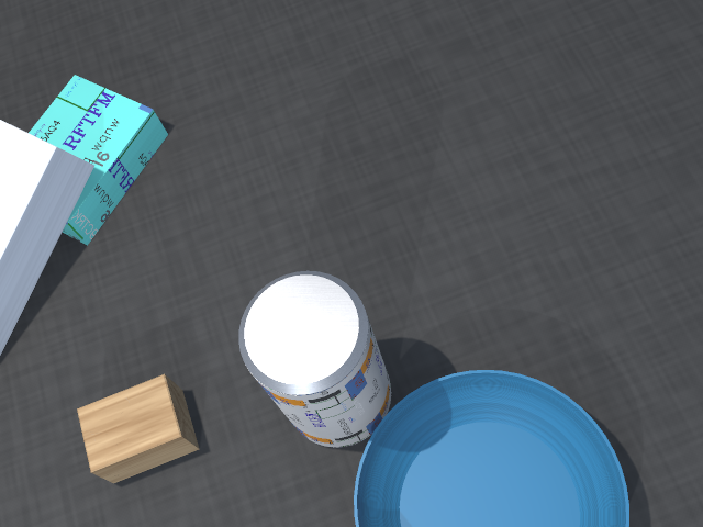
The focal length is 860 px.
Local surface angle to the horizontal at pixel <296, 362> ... 0 deg
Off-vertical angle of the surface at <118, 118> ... 90 deg
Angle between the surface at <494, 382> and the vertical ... 25 deg
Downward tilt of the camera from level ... 64 deg
